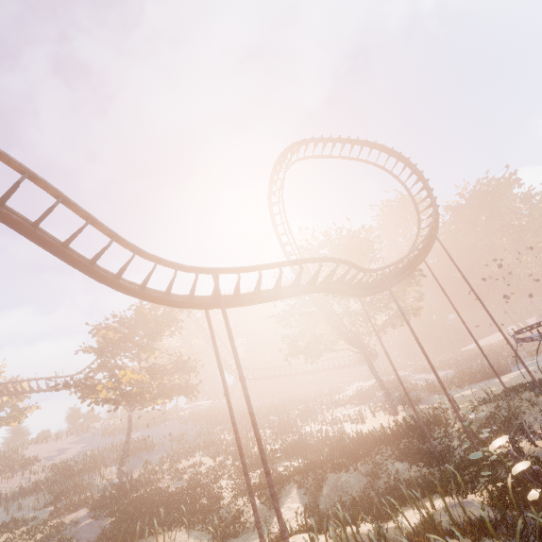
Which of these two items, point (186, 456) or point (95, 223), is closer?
point (95, 223)

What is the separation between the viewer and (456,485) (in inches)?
452

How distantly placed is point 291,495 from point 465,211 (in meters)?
68.8

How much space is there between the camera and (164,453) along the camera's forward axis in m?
32.9

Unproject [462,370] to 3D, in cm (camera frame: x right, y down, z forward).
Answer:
(2674, 1394, 4149)

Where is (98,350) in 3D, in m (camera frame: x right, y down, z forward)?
(-15.68, 7.31, 28.02)

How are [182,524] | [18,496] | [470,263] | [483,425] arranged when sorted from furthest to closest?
[470,263] → [18,496] → [483,425] → [182,524]

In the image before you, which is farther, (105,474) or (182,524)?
(105,474)

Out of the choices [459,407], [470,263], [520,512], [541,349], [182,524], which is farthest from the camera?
[470,263]

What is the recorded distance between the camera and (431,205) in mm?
24410

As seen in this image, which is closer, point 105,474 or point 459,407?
point 459,407

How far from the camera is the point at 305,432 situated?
88.1ft

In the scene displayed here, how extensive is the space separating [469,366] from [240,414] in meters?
34.3

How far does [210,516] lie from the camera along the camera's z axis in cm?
1544

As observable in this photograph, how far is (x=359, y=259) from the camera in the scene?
30.8 meters

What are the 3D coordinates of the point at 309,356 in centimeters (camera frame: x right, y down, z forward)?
(400, 887, 3117)

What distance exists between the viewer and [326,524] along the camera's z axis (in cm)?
1067

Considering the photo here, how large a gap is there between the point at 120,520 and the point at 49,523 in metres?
6.90

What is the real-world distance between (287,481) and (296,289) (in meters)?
11.8

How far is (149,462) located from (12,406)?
2226cm

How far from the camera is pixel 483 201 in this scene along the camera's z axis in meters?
65.6

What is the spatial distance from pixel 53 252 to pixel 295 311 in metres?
23.3

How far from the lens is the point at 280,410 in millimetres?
43364
